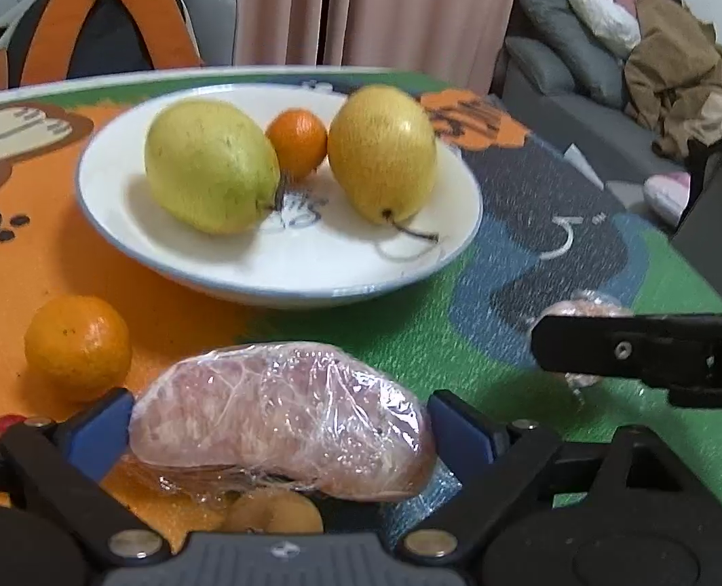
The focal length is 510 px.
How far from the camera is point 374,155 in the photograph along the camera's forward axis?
244 mm

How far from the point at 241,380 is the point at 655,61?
211.4cm

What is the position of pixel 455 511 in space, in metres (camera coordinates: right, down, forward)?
(0.015, 0.033, 0.071)

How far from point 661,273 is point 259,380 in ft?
1.01

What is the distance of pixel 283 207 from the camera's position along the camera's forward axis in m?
0.27

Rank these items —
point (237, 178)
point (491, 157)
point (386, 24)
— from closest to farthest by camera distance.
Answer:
point (237, 178) < point (491, 157) < point (386, 24)

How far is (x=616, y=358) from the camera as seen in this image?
136 millimetres

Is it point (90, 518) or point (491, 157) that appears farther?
point (491, 157)

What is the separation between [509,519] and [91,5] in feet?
2.55

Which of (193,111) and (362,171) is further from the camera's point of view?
(362,171)

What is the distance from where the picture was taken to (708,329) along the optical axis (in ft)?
0.34

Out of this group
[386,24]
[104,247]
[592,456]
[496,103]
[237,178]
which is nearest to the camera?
[592,456]

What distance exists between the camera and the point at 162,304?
0.21 m

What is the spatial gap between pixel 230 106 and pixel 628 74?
2.00 m

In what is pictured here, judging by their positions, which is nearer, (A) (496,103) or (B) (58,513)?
(B) (58,513)

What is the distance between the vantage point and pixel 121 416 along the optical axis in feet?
0.40

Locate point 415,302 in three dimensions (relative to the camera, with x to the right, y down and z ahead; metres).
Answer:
(0.027, 0.004, 0.246)

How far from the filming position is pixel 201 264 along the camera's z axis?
223 mm

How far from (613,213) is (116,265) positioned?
0.36 m

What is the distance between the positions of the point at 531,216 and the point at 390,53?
5.082 feet

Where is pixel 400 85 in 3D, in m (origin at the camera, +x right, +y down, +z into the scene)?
(0.045, -0.210, 0.485)

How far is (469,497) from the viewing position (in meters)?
0.07

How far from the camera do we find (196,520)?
0.14 m
